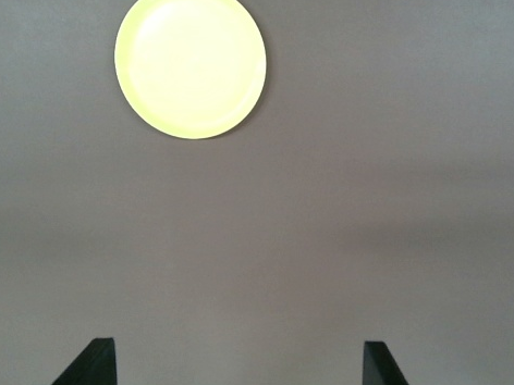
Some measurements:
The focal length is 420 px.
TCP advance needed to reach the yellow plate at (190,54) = 38.7 centimeters
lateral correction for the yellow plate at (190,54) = left
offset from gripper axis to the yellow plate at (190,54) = left: 8.8 centimeters; up: 19.6 centimeters
